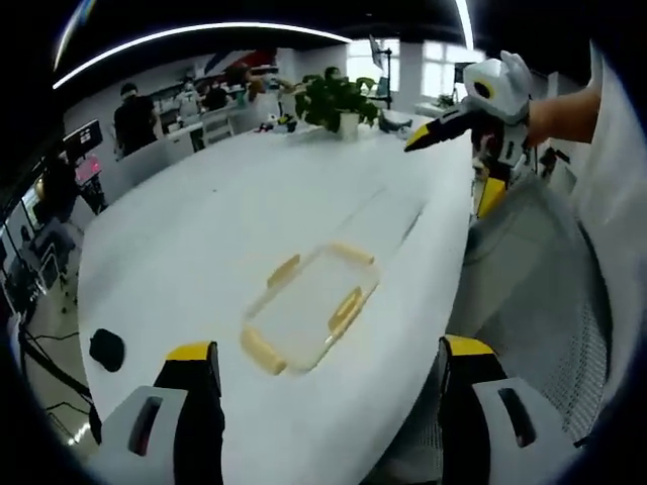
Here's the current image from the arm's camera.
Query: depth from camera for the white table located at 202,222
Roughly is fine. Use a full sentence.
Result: The depth of the white table located at 202,222 is 42 cm.
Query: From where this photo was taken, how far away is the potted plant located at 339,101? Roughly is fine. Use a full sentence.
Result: The z-distance from the camera to the potted plant located at 339,101 is 68 cm.
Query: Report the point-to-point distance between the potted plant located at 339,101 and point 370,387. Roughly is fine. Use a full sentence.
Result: The Euclidean distance from the potted plant located at 339,101 to point 370,387 measures 85 cm.
